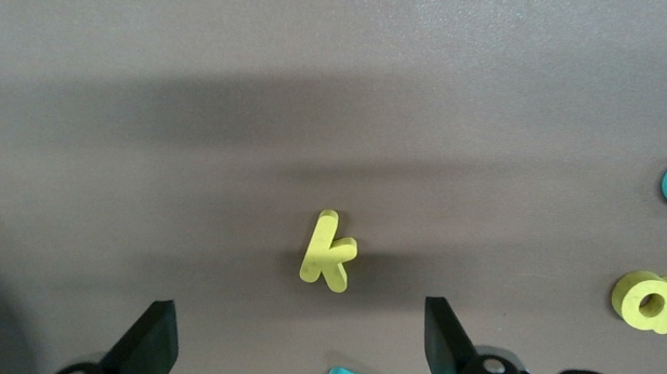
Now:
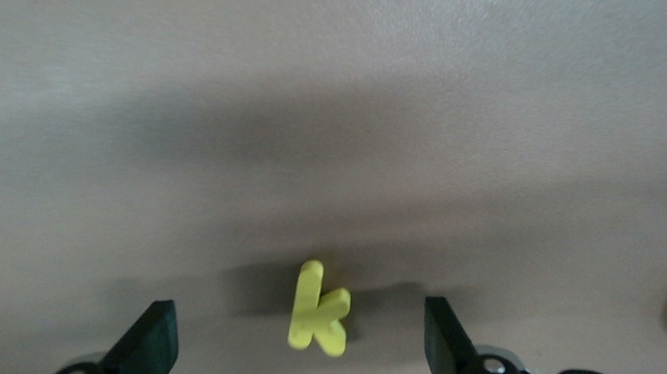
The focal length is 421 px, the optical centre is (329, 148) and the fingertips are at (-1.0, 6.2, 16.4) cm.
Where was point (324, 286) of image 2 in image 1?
[338, 233]
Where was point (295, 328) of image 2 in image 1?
[306, 264]
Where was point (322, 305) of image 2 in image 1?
[333, 248]
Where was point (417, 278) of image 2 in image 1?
[413, 236]
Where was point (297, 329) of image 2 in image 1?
[308, 265]
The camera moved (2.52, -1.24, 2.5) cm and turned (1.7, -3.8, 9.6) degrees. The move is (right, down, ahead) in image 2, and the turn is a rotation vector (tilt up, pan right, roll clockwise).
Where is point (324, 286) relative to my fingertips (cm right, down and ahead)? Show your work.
Same point in image 1: (338, 233)
Lens distortion: small
Without the rotation = (338, 233) rotated by (-1.7, 3.8, -9.6) degrees = (381, 241)
Disparity in x = 381 - 324 = 57 px
Pixels from centre = 381 - 329 = 52 px
Depth = (focal length * move right - pixels from centre * move ahead) / disparity = (421 * 2.52 - 52 * 2.5) / 57 = (1060.92 - 130) / 57 = 930.92 / 57 = 16.3 cm
Right of the camera = (x - centre x) * depth / focal length = (324 - 329) * 16.3 / 421 = -0.2 cm
Down from the camera = (y - centre y) * depth / focal length = (286 - 148) * 16.3 / 421 = 5.3 cm
Offset = (right, down, depth) - fingertips = (-0.2, 5.3, 16.3) - (-1.0, 6.2, 16.4) = (0.8, -0.9, -0.1) cm
If I closed now, would that point be between the fingertips? yes
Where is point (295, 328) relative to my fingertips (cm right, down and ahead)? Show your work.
Same point in image 1: (306, 264)
Lens distortion: small
Without the rotation = (306, 264) rotated by (-1.7, 3.8, -9.6) degrees = (355, 277)
Disparity in x = 355 - 295 = 60 px
Pixels from centre = 355 - 329 = 26 px
Depth = (focal length * move right - pixels from centre * move ahead) / disparity = (421 * 2.52 - 26 * 2.5) / 60 = (1060.92 - 65) / 60 = 995.92 / 60 = 16.6 cm
Right of the camera = (x - centre x) * depth / focal length = (295 - 329) * 16.6 / 421 = -1.3 cm
Down from the camera = (y - centre y) * depth / focal length = (328 - 148) * 16.6 / 421 = 7.1 cm
Offset = (right, down, depth) - fingertips = (-1.3, 7.1, 16.6) - (-1.0, 6.2, 16.4) = (-0.3, 0.9, 0.2) cm
If I closed now, would that point be between the fingertips? yes
